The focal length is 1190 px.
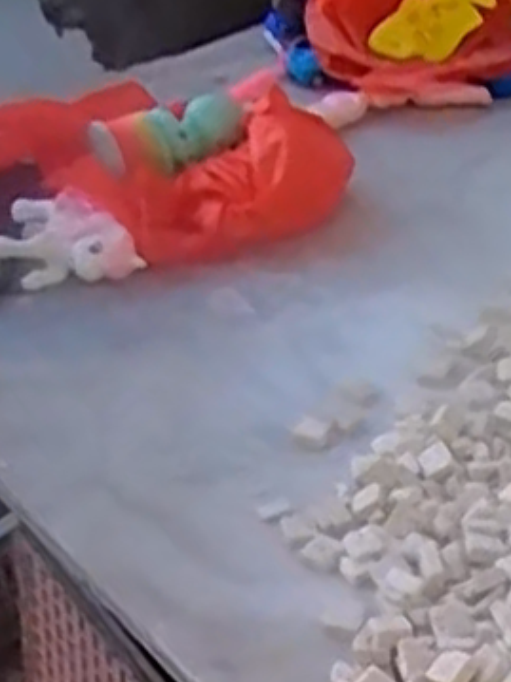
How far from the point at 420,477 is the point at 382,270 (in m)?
0.179

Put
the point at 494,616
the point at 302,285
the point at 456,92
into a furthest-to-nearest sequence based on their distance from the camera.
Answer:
the point at 456,92
the point at 302,285
the point at 494,616

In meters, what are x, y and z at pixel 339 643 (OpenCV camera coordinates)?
(0.035, 0.126, 0.483)

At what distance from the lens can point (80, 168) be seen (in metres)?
0.751

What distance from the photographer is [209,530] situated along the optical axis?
545mm

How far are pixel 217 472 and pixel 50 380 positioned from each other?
11.6cm

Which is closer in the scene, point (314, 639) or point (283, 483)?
point (314, 639)

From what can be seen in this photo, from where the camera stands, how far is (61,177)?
763 mm

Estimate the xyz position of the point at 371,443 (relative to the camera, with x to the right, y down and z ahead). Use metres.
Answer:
(0.057, 0.050, 0.577)

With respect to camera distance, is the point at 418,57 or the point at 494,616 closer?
the point at 494,616

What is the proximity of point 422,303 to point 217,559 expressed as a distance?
21.4 cm

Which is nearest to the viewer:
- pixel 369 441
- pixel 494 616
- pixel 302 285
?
pixel 494 616

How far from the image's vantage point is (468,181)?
0.766m

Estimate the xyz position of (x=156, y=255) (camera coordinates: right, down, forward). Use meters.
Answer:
(-0.058, -0.049, 0.707)

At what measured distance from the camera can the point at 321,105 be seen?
2.800 ft

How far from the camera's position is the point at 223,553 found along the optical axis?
0.530 m

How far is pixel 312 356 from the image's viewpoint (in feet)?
2.145

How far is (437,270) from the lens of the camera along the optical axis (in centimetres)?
68.9

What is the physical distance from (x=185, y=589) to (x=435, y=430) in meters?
0.146

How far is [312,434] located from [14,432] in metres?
0.155

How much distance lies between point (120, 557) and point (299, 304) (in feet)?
0.677

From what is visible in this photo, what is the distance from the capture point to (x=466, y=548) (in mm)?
505

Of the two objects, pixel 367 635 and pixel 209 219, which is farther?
pixel 209 219
